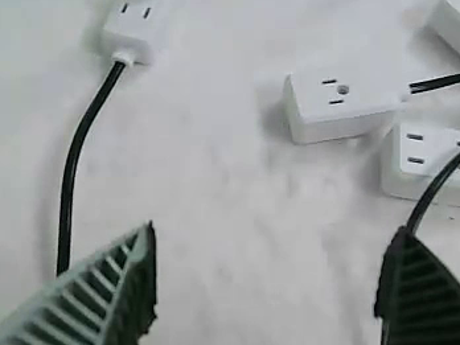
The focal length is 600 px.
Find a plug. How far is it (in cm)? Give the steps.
Position in the image: (332, 102)
Opposite edges: (342, 70), (352, 135)
Apparent span = √((352 − 342)² + (135 − 70)²) = 66 px
True span ≈ 3.1 cm
Distance = focal length × true span ÷ apparent span = 600 × 3.1 ÷ 66 = 28.2 cm
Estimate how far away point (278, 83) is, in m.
0.306
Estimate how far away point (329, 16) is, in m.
0.328
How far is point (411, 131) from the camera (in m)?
0.270
